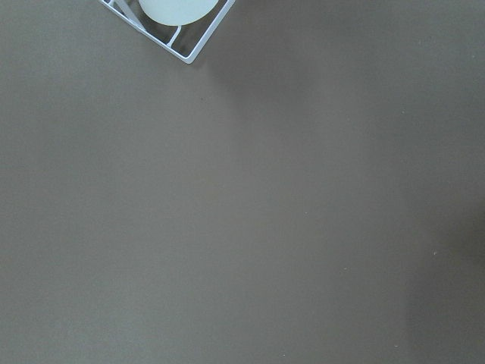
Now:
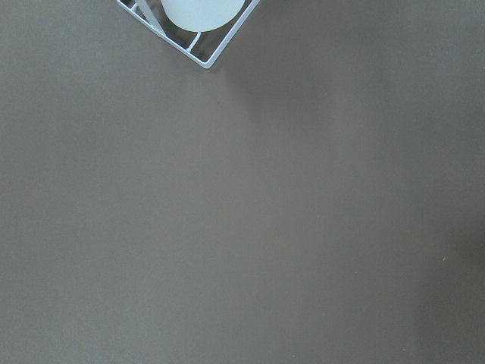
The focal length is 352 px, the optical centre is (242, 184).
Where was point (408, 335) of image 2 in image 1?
[400, 331]
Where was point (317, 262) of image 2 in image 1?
[305, 259]
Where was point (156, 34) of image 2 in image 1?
[136, 29]
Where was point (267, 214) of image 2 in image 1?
[254, 211]
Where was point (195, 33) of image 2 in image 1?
[176, 27]
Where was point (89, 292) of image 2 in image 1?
[75, 295]
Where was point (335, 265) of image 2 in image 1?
[324, 262]
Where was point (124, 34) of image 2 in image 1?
[103, 30]
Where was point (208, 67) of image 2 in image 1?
[189, 62]
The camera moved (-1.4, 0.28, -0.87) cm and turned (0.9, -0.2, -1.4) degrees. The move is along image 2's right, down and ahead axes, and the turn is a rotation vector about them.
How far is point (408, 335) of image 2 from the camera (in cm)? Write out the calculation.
Match in image 1: (400, 331)
Lens distortion: small
With the camera's turn undone = (400, 331) rotated by (-0.9, 0.2, 1.4) degrees = (399, 342)
Parallax in x = 399 - 408 = -9 px, too small to triangulate
Depth by eye ≈ 35.8 cm
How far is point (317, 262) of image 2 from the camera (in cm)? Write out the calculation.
Match in image 1: (305, 259)
Lens distortion: small
With the camera's turn undone = (305, 259) rotated by (-0.9, 0.2, 1.4) degrees = (305, 266)
Parallax in x = 305 - 317 = -12 px
Pixels from centre = 305 - 242 = 63 px
Depth = (focal length × move right - pixels from centre × move ahead) / parallax = (352 × (-1.4) - 63 × (-0.87)) / (-12) = (-492.8 - (-54.81)) / (-12) = -437.99 / (-12) = 36.5 cm
